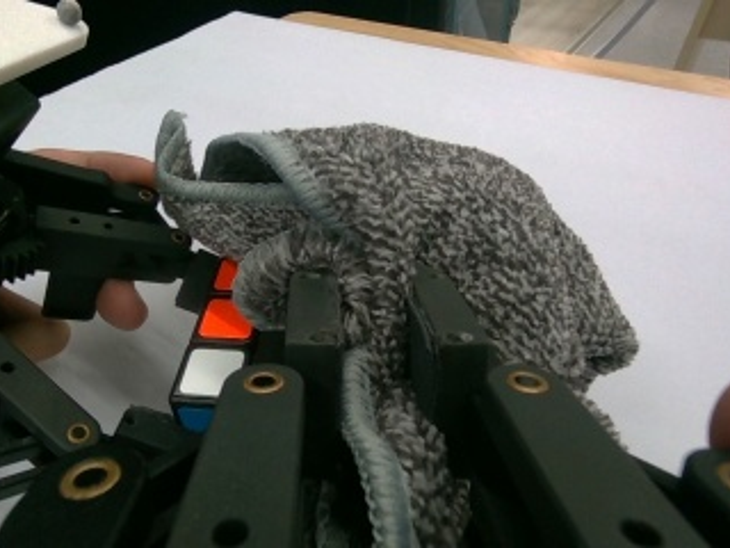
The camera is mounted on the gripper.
Query: How far is the pouch at <459, 229> from me, looking through this camera?
[A] 2 in
[B] 4 in
Result: B
Query: Looking at this photo, what's the depth of pixel <315, 302>?
[A] 3 in
[B] 5 in
Result: A
Query: Tell me by how much pixel <384, 158> is farther from the camera than pixel <448, 409>. Round it.
Result: 1 in.
Query: Distance from camera to the cube at <215, 343>: does it exceed 2 in?
[A] Yes
[B] No
Result: A
Query: Is pixel <585, 106> or is pixel <585, 414> the farther one from the camera?
[A] pixel <585, 106>
[B] pixel <585, 414>
Result: A
Query: In terms of distance to the camera, which is greater: pixel <443, 473> or pixel <452, 124>?
[A] pixel <443, 473>
[B] pixel <452, 124>
Result: B
Query: Calculate the distance from pixel <585, 414> to pixel <452, 124>.
[A] 12 in
[B] 6 in
[C] 26 in
Result: A
